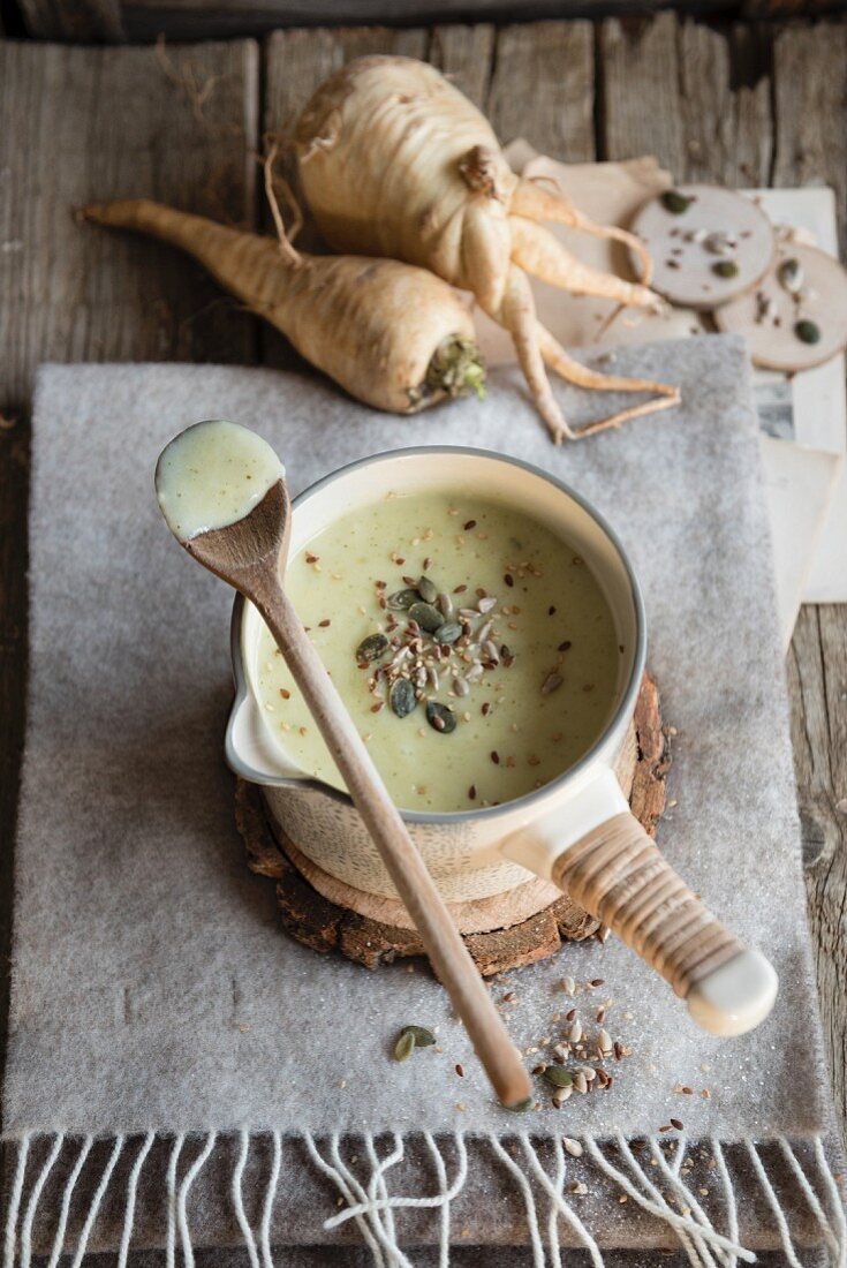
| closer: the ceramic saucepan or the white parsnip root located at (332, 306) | The ceramic saucepan |
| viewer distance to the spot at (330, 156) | 958 millimeters |
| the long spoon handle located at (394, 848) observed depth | 723 millimeters |
